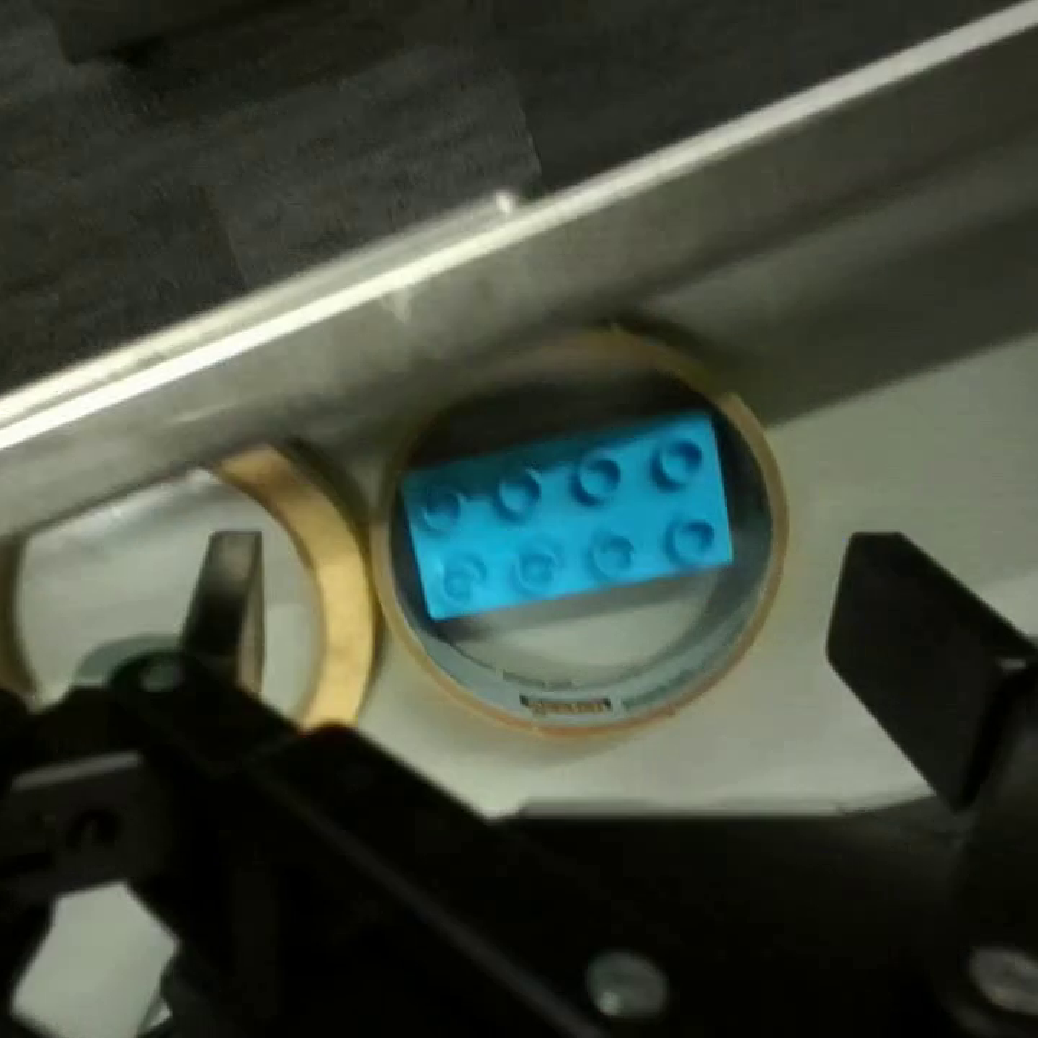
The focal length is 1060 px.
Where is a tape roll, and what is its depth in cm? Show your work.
Location: (648, 691)
Opposite edges: (413, 644), (763, 438)
Apparent size = √((763 - 413)² + (644 - 438)²) = 406 px
Actual size ≈ 8.5 cm
Distance = focal length · actual size / apparent size = 1060 · 8.5 / 406 = 22.2 cm
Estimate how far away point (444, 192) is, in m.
1.026
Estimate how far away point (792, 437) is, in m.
0.225
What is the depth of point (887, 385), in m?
0.221
